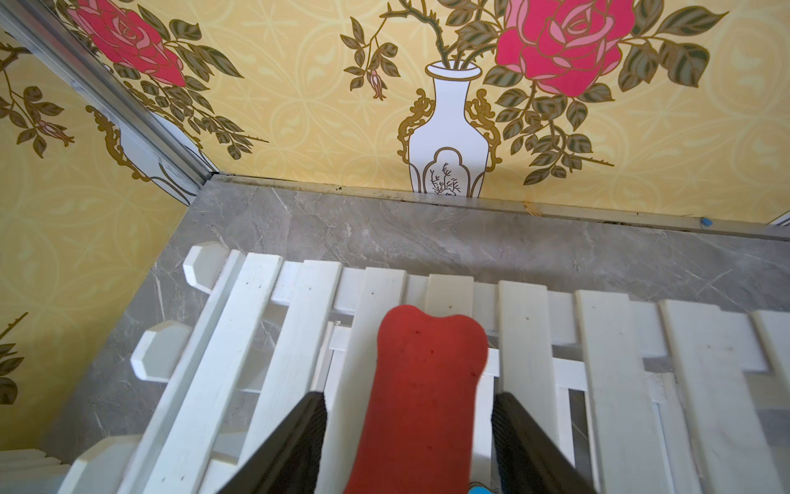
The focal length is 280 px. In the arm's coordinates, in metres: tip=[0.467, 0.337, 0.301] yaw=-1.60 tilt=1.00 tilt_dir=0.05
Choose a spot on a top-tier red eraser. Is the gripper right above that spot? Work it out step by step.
Top-tier red eraser: at (431, 355)
Spot straight below the gripper: (404, 407)
Error right in the image ≈ 0.011 m
Error up in the image ≈ 0.013 m
Image right, in the arm's axes = (cos(yaw), sin(yaw)) = (cos(-1.60), sin(-1.60)) = (-0.029, -1.000)
Image up, in the arm's axes = (-sin(yaw), cos(yaw)) = (1.000, -0.029)
Move = error right · image right + error up · image up = 0.011 · (-0.029, -1.000) + 0.013 · (1.000, -0.029) = (0.013, -0.011) m
Target = tip + move = (0.467, 0.337) + (0.013, -0.011) = (0.480, 0.326) m
Length of the move = √(0.013² + (-0.011)²) = 0.017 m
Lined up (within 0.02 m)? 0.017 < 0.02, so yes
